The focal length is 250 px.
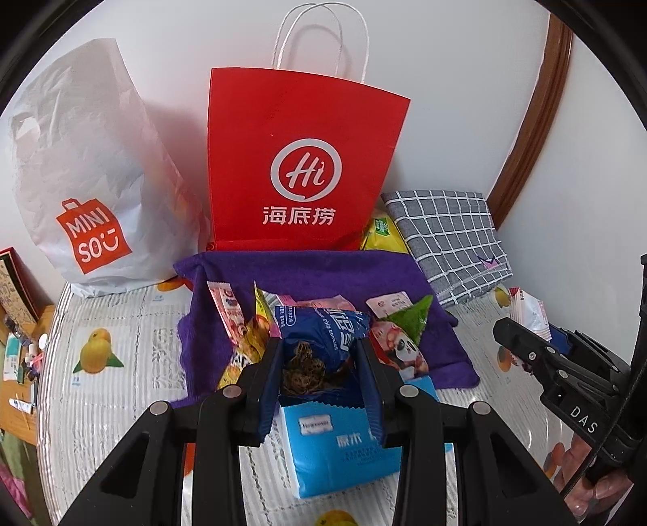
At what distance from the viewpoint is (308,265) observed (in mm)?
359

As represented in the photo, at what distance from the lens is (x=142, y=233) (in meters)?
0.22

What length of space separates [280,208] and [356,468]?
0.958 ft

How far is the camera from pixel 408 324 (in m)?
0.29

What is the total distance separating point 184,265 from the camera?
0.29m

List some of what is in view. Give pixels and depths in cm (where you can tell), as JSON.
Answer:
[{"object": "red paper bag", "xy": [299, 162], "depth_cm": 25.7}, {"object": "folded grey checked cloth", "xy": [449, 239], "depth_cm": 44.2}, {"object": "fruit-print tablecloth", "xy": [121, 364], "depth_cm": 21.2}, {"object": "light blue tissue pack", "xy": [344, 449], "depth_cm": 16.5}, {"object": "white MINISO bag", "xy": [89, 182]}, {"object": "purple towel", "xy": [324, 271], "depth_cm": 36.9}]

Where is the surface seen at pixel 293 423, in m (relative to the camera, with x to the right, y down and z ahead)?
(-0.020, 0.114, 0.176)

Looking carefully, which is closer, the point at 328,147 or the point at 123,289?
the point at 328,147

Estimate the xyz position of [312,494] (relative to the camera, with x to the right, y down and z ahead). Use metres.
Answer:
(-0.005, 0.164, 0.139)

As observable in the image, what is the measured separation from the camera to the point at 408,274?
0.38m

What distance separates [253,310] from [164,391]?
0.495 ft

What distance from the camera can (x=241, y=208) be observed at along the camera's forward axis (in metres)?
0.28

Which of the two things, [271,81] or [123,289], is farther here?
[123,289]

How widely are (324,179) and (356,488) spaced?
0.35 meters

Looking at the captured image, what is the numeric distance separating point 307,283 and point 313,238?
64 mm

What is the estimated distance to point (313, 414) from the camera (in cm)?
18.3

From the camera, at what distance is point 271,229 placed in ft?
1.06

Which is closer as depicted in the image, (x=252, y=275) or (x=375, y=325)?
(x=375, y=325)
